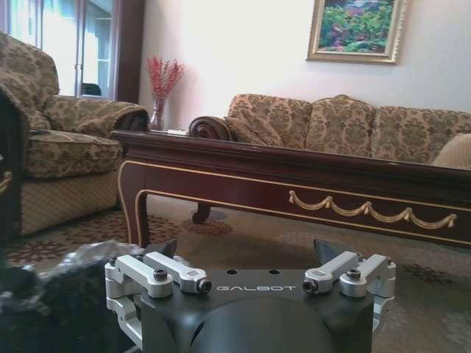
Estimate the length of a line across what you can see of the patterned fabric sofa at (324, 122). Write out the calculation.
Real span ~ 183.9 cm
Edges: (229, 111), (452, 137)
Apparent span = sqrt((452 - 229)**2 + (137 - 111)**2) = 225 px
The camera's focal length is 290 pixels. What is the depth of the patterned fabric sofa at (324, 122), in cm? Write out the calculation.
Distance = focal length * real span / apparent span = 290 * 183.9 / 225 = 237.0 cm
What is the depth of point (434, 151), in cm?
225.7
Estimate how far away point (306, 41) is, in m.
2.757
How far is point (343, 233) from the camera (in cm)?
182.1
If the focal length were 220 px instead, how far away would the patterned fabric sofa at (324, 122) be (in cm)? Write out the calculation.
Distance = focal length * real span / apparent span = 220 * 183.9 / 225 = 179.8 cm
